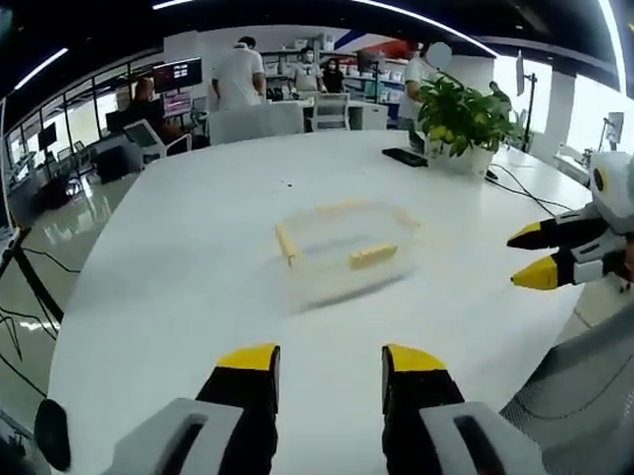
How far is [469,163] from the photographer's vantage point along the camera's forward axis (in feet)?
2.17

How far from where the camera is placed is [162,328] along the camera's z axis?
0.839ft

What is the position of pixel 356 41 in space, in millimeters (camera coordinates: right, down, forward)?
(894, -4820, 4606)

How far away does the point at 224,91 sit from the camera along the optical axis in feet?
6.84

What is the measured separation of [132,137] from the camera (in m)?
1.73

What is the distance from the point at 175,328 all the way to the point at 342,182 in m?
0.49

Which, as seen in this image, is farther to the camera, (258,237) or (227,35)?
(227,35)

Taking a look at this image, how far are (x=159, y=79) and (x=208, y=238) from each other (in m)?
3.17

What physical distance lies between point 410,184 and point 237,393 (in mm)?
631

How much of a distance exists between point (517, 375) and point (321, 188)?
533 millimetres

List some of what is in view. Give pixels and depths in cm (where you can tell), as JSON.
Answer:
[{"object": "white table", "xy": [196, 259], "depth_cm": 36.8}, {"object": "potted plant", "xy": [465, 119], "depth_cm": 58.8}, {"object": "clear plastic food container", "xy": [343, 248]}]

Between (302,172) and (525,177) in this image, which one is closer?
(302,172)

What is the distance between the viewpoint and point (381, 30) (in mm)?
4286

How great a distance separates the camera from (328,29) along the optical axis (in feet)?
14.42

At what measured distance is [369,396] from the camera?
200 mm

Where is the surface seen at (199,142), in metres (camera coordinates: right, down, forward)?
(-1.280, -1.002, 2.304)

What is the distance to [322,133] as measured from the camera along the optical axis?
1105mm
